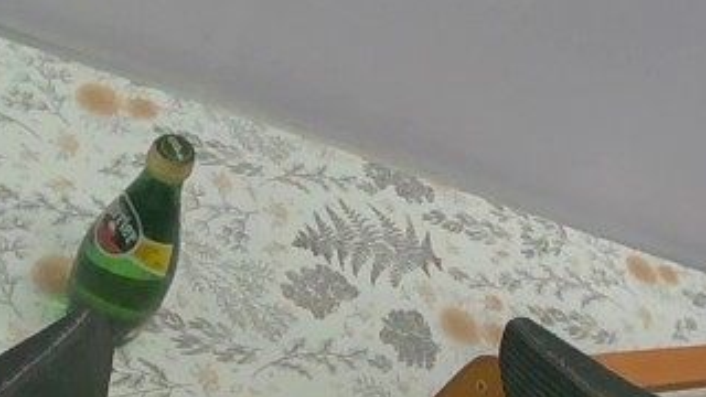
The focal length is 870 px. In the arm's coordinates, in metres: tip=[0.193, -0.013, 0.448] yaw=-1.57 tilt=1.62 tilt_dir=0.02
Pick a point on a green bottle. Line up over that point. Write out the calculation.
Green bottle: at (126, 265)
Where the gripper would land: below the image
Gap right in the image ≈ 0.019 m
Gap up in the image ≈ 0.275 m
Image right, in the arm's axes = (cos(yaw), sin(yaw)) = (cos(-1.57), sin(-1.57)) = (0.001, -1.000)
Image up, in the arm's axes = (-sin(yaw), cos(yaw)) = (1.000, 0.001)
Move = gap right × image right + gap up × image up = 0.019 × (0.001, -1.000) + 0.275 × (1.000, 0.001) = (0.275, -0.019) m
Target = tip + move = (0.193, -0.013) + (0.275, -0.019) = (0.468, -0.032) m
Distance to move = √(0.275² + (-0.019)²) = 0.276 m
Lined up before the move (within 0.02 m)? 0.276 ≥ 0.02, so no
